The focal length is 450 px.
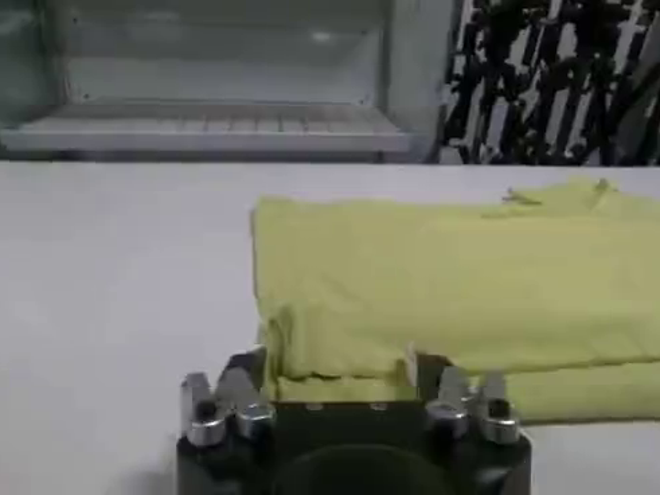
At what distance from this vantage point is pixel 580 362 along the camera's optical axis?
0.254m

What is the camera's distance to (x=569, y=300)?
1.007ft

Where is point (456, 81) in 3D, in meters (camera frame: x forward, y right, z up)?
(1.279, 0.358, 0.472)

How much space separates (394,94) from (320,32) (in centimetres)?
29.0

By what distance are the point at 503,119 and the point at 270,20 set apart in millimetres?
678

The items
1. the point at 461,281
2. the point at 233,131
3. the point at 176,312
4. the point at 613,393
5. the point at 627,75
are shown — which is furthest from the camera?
the point at 627,75

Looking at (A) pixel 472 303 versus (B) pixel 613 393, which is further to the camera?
(A) pixel 472 303

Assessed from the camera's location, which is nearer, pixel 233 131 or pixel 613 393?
pixel 613 393

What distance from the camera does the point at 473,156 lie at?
3.864ft

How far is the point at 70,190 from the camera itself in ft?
1.468

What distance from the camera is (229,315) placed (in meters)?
0.270

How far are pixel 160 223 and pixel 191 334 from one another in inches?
6.52

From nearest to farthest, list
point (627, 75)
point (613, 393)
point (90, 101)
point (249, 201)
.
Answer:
point (613, 393) → point (249, 201) → point (90, 101) → point (627, 75)

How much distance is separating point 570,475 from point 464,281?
0.156 m

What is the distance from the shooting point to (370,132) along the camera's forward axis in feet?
3.373

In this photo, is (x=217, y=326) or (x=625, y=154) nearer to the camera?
(x=217, y=326)

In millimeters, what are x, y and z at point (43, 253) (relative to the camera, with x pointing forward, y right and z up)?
(324, -216, -5)

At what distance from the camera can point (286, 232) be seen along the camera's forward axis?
0.380 metres

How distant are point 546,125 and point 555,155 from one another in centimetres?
8.5

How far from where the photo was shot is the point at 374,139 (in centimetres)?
101.6

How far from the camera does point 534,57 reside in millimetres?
1010

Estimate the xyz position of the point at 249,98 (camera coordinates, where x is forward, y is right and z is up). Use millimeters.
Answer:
(1299, -238, 436)

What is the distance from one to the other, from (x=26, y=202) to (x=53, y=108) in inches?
35.75
